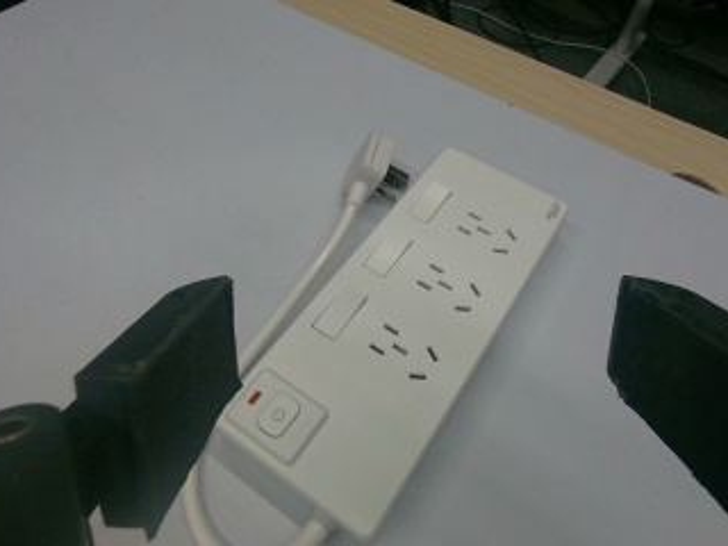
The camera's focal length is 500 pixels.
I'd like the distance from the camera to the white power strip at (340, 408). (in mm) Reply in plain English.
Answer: Relative to the camera, the white power strip at (340, 408) sits at a depth of 220 mm.
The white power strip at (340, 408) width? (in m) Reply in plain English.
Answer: To fit around the white power strip at (340, 408), the fingers should spread 0.082 m.
